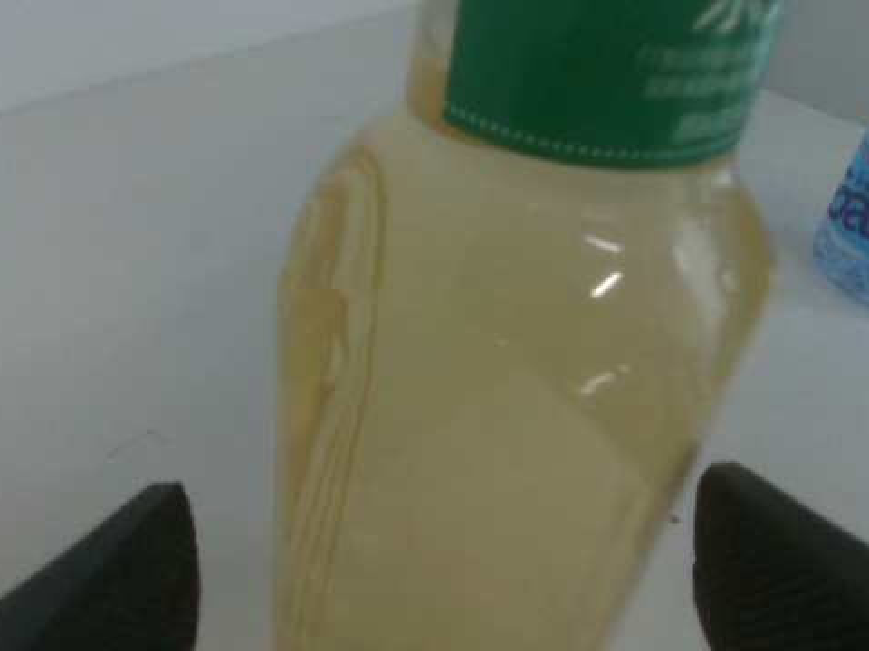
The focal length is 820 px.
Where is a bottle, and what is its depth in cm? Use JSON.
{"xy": [491, 369], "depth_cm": 30.1}
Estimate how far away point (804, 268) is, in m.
0.38
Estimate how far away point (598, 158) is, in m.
0.45
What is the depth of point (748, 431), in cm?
28.6
